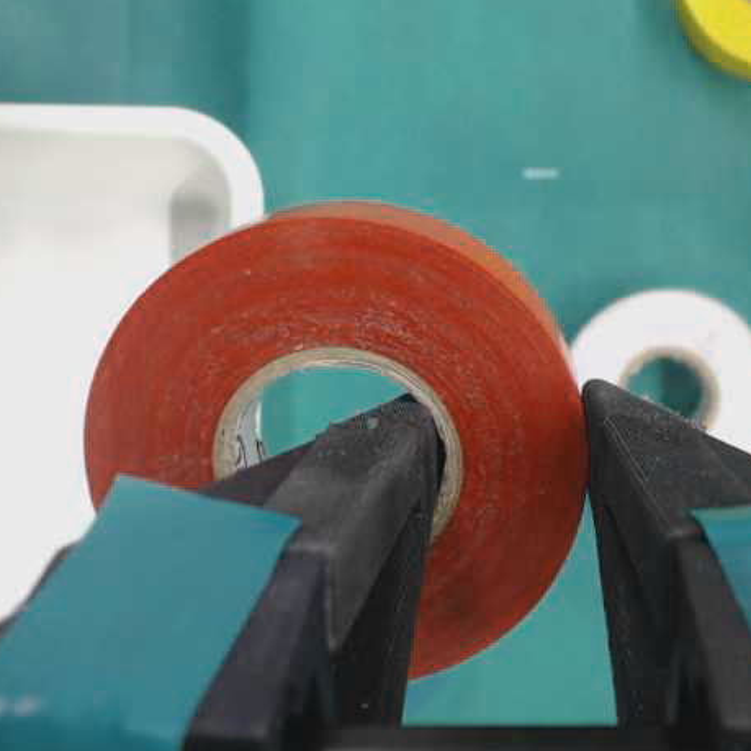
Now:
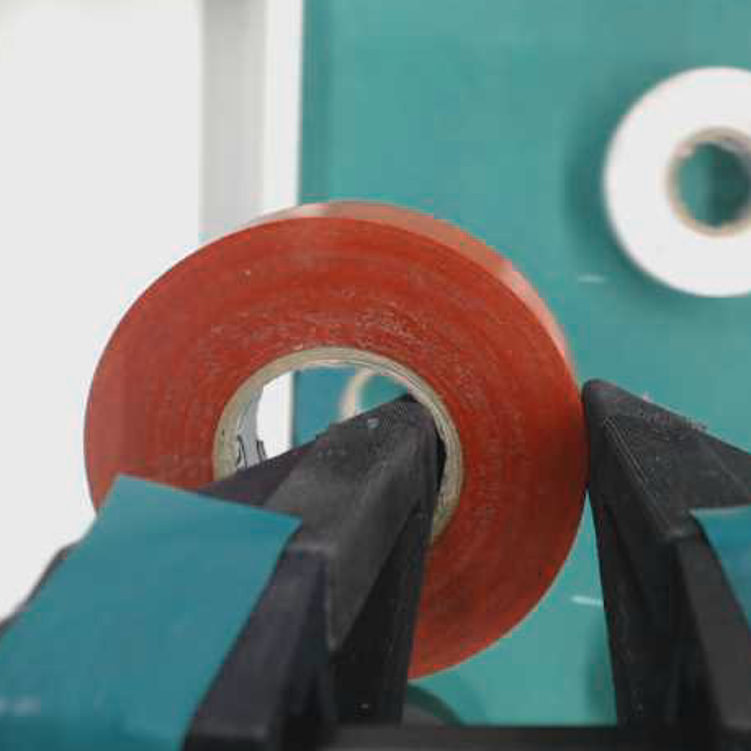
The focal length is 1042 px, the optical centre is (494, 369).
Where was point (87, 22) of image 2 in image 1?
[67, 256]
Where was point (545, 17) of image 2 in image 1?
[502, 242]
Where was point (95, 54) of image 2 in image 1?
[75, 286]
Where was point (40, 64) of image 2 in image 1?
[22, 297]
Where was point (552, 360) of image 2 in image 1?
moved
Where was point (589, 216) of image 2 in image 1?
hidden
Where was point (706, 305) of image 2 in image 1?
hidden
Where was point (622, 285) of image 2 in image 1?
hidden
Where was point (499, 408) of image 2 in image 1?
moved
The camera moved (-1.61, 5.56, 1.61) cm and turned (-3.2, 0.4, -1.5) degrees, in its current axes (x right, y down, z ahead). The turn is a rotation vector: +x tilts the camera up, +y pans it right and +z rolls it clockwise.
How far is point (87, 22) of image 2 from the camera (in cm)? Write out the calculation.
Same point in image 1: (67, 256)
Lens distortion: small
With the camera's turn undone = (67, 256) rotated by (3.2, -0.4, 1.5) degrees = (59, 185)
Shift in y = 185 − 22 = 163 px
Pixels from centre = 185 − 369 = -184 px
Depth = (focal length × move down − pixels from centre × move ahead) / shift = (1042 × 5.56 − (-184) × 1.61) / 163 = (5793.52 − (-296.24)) / 163 = 6089.76 / 163 = 37.4 cm
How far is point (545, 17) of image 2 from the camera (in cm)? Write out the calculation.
Same point in image 1: (502, 242)
Lens distortion: small
With the camera's turn undone = (502, 242) rotated by (3.2, -0.4, 1.5) degrees = (499, 183)
Shift in y = 183 − 17 = 166 px
Pixels from centre = 183 − 369 = -186 px
Depth = (focal length × move down − pixels from centre × move ahead) / shift = (1042 × 5.56 − (-186) × 1.61) / 166 = (5793.52 − (-299.46)) / 166 = 6092.98 / 166 = 36.7 cm
